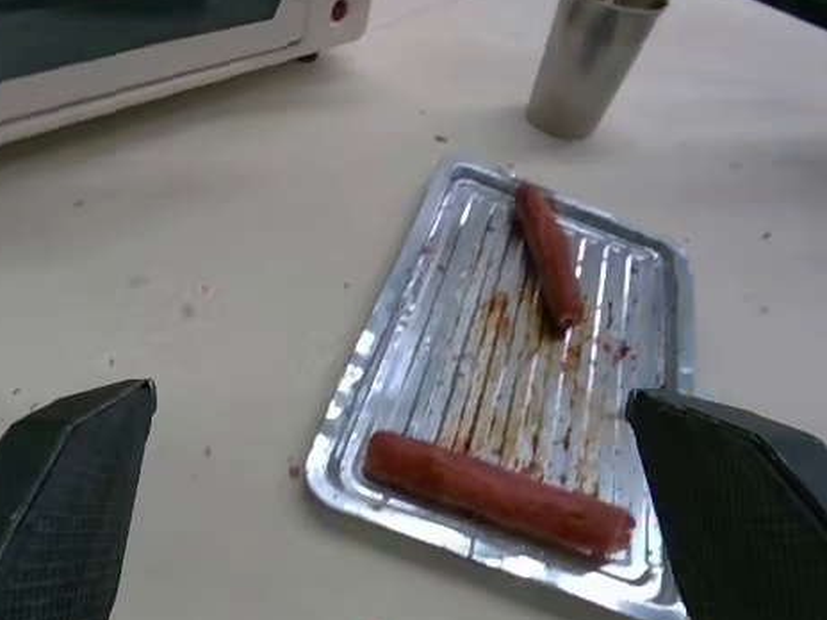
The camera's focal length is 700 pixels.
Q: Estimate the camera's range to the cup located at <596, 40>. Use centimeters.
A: 39 cm
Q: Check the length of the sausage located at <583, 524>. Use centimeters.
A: 9 cm
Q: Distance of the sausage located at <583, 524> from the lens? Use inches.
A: 9 in
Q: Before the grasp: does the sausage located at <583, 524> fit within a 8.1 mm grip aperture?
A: no
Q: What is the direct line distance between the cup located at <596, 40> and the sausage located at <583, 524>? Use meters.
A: 0.29 m
